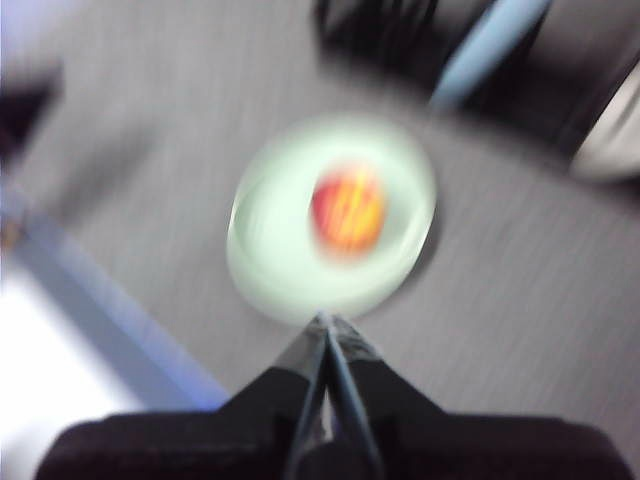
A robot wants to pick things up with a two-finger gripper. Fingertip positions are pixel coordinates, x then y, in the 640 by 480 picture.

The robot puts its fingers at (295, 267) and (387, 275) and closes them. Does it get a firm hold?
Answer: No

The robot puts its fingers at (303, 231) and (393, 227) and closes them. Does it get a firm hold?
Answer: Yes

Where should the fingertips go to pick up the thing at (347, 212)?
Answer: [[300, 227], [395, 204]]

